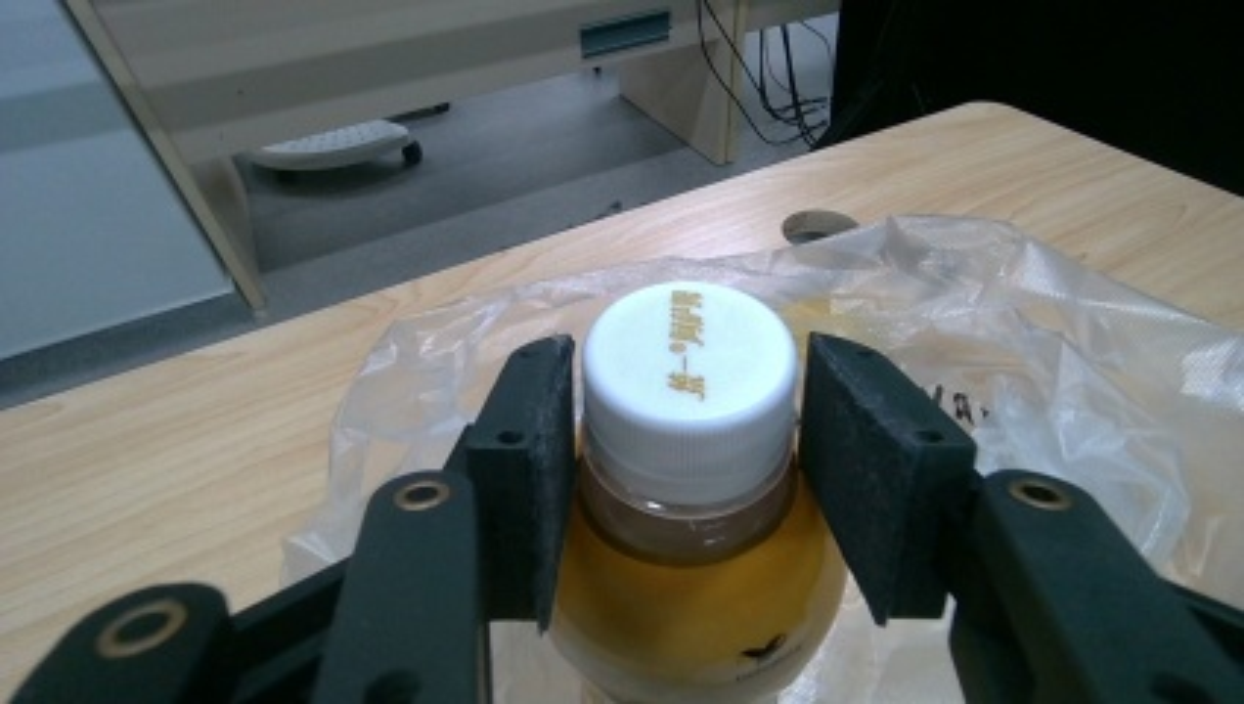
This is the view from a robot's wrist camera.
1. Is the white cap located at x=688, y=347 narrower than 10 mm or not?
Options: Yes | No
No
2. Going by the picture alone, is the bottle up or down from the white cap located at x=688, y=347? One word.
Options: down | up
down
